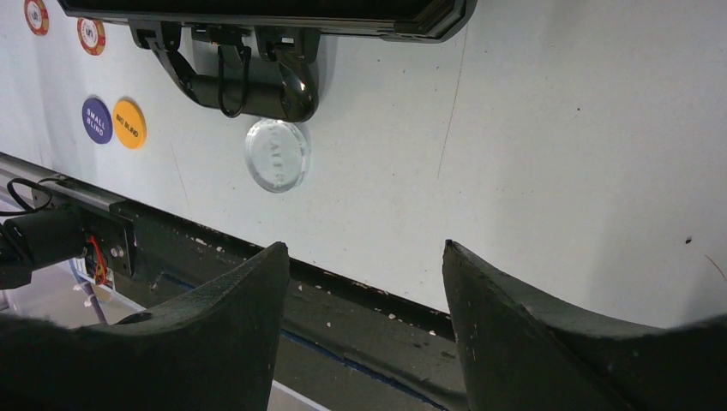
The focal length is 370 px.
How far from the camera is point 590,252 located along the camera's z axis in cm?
20.6

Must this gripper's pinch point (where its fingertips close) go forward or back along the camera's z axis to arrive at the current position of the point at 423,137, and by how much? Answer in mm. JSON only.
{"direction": "forward", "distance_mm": 84}

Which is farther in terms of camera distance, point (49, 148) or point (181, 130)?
point (49, 148)

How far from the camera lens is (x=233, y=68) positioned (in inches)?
10.33

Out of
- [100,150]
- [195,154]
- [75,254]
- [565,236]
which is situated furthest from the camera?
[75,254]

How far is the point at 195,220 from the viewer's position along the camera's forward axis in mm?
360

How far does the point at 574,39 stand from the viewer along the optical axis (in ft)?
0.60

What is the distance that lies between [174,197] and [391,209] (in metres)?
0.23

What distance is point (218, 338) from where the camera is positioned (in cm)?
7.9

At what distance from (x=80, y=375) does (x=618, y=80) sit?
0.23m

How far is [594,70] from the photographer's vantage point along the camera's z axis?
184mm

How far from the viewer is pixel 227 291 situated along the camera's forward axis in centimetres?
9.2

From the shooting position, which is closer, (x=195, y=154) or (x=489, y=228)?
(x=489, y=228)

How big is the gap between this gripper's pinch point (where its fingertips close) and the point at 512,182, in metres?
0.11

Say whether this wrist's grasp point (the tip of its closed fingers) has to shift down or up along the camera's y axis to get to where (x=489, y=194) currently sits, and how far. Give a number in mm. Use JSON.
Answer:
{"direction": "up", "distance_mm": 25}

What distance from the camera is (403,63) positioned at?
0.744 feet

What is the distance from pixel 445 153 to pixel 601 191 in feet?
0.29

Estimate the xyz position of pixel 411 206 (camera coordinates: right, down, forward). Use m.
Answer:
(0.031, 0.000, 0.249)

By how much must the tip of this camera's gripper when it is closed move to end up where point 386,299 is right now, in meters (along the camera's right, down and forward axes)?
(0.016, 0.053, 0.132)

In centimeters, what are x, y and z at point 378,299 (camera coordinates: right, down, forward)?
(0.9, 7.1, 28.3)

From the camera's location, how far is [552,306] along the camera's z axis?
0.08m

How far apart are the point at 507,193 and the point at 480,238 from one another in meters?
0.03

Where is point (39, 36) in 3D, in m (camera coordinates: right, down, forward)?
(-0.357, -0.187, 0.400)

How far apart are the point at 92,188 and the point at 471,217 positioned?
0.45 metres

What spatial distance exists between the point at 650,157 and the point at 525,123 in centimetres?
6.2

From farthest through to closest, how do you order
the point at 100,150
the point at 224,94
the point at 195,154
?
the point at 100,150
the point at 195,154
the point at 224,94

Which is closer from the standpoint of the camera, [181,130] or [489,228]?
[489,228]
